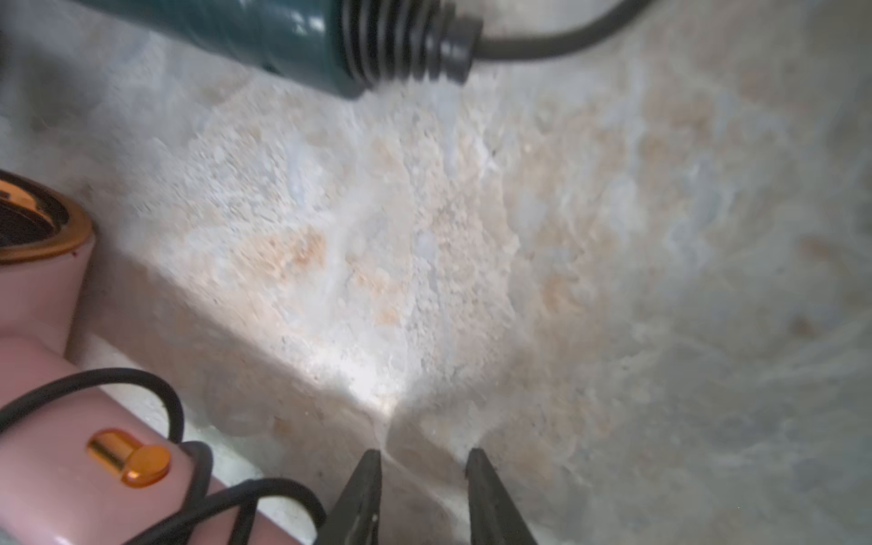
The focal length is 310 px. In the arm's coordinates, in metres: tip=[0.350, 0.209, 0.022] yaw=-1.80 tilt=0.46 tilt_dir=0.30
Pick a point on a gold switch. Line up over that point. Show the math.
Gold switch: at (130, 458)
Where the gripper would land: (429, 450)
Error right in the image ≈ -0.083 m
Error up in the image ≈ 0.004 m
Image right, in the arm's axes = (cos(yaw), sin(yaw)) = (cos(-1.80), sin(-1.80)) = (-0.227, -0.974)
Image up, in the arm's axes = (-sin(yaw), cos(yaw)) = (0.974, -0.227)
Move = error right × image right + error up × image up = -0.083 × (-0.227, -0.974) + 0.004 × (0.974, -0.227) = (0.023, 0.080) m
Target = tip + move = (0.350, 0.209) + (0.023, 0.080) = (0.373, 0.289) m
Length of the move = √(0.023² + 0.080²) = 0.083 m
Already lined up (within 0.02 m)? 0.083 ≥ 0.02, so no
